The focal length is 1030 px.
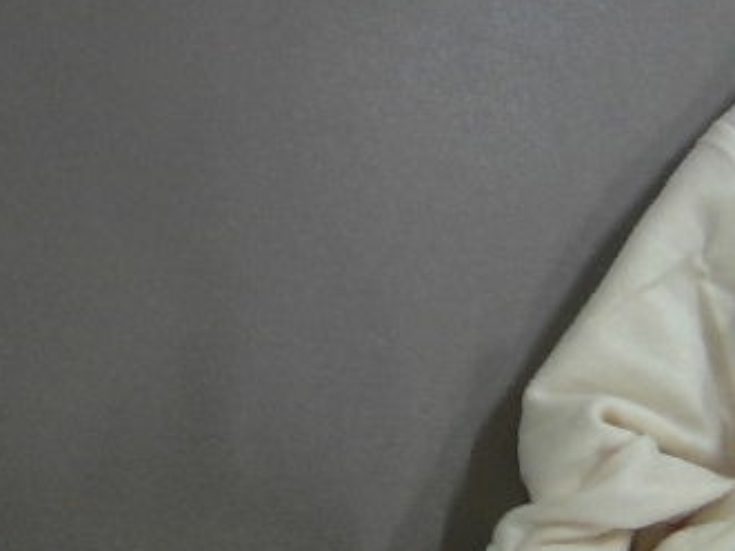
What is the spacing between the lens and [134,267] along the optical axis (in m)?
0.170

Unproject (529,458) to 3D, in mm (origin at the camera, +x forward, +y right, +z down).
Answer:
(184, 29, 32)

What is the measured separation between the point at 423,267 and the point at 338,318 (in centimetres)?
2.0

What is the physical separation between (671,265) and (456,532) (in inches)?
2.62

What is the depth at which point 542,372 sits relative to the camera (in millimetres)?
189

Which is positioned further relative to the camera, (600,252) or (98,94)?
(600,252)

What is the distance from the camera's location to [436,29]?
0.203 metres

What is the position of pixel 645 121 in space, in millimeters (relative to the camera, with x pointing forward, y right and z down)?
(220, 59, -33)

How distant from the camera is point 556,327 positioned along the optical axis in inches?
7.90

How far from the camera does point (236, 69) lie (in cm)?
18.4

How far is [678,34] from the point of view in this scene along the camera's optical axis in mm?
229

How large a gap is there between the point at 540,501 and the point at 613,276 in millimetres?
46

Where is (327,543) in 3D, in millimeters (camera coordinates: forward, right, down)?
(174, -7, 45)

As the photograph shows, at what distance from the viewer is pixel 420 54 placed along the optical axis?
20.1 cm

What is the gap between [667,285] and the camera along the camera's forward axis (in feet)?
0.655

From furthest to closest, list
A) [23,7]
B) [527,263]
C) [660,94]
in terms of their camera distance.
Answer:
[660,94] > [527,263] > [23,7]

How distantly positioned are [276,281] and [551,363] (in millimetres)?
53

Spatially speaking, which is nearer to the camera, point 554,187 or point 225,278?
point 225,278

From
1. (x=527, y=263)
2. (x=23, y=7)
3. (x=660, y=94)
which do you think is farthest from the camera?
(x=660, y=94)

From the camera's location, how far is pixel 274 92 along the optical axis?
186 millimetres

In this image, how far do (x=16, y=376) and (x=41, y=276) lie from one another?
0.053ft

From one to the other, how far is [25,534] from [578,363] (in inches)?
3.89

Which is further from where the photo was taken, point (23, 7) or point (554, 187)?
point (554, 187)
